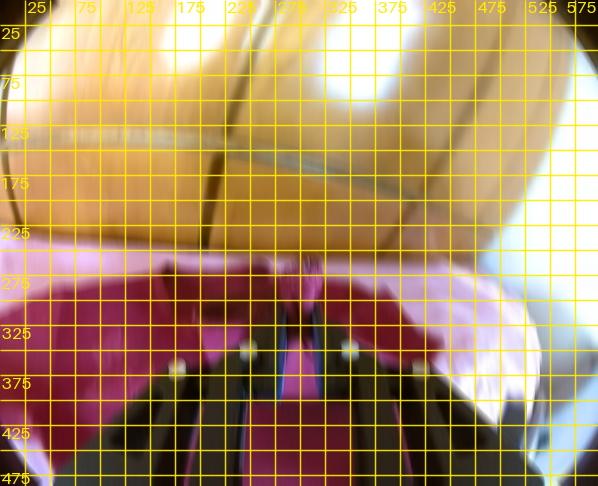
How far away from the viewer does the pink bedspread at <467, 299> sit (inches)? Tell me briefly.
19.3 inches.
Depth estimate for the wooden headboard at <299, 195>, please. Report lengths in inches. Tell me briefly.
Somewhere near 13.1 inches.
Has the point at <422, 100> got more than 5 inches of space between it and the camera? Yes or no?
Yes.
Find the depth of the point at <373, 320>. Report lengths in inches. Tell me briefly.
It's 10.2 inches away.
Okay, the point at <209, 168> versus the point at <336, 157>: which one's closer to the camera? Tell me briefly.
The point at <209, 168> sits closer.
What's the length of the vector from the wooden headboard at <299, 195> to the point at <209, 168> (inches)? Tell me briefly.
It comes to 5.3 inches.
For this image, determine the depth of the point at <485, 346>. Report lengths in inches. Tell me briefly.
About 13.8 inches from the camera.
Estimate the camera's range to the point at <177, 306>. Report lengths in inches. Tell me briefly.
8.7 inches from the camera.
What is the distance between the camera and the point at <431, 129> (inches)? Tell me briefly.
About 12.1 inches from the camera.
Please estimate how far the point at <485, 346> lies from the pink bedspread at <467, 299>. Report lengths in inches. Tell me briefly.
I'd say 6.5 inches.
